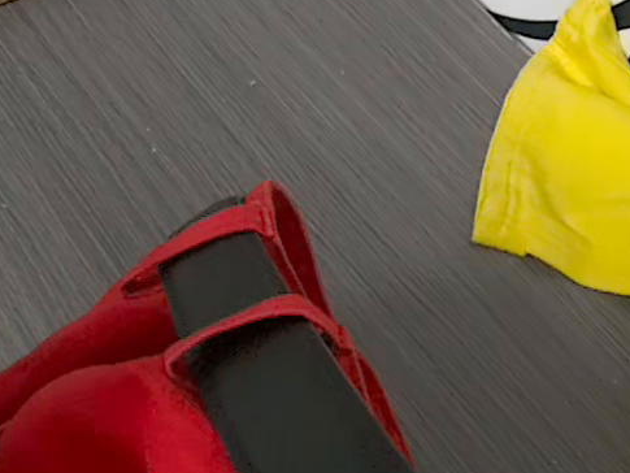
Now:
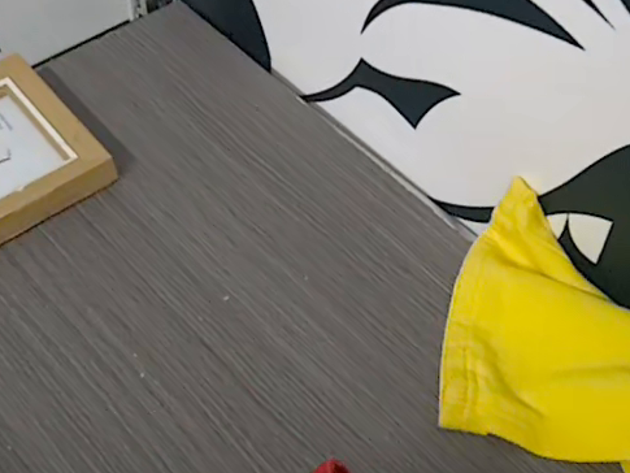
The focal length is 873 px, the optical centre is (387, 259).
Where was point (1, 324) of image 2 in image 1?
[9, 81]
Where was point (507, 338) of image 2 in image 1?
[558, 158]
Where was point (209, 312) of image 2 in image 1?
[234, 96]
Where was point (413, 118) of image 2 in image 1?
out of view
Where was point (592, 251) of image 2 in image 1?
out of view
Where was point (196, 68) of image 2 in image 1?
out of view
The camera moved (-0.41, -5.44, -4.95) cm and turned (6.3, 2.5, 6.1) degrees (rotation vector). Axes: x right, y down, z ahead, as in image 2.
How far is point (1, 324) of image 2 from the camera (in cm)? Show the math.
Match in image 1: (9, 81)
Lens distortion: small, but non-square pixels can throw off triangulation
Depth ~ 56.1 cm
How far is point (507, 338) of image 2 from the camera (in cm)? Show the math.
Match in image 1: (558, 158)
Lens distortion: small, but non-square pixels can throw off triangulation
Depth ~ 54.9 cm
